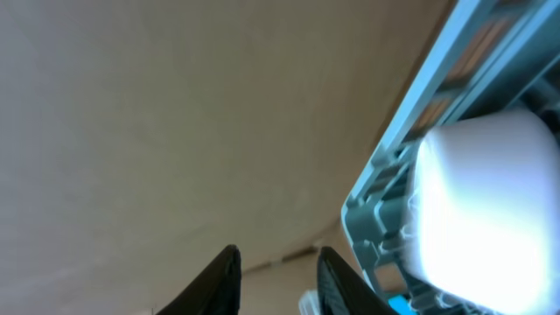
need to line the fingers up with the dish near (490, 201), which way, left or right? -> Right, as far as I can tell.
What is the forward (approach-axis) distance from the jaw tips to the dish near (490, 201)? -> Close to 0.046 metres.
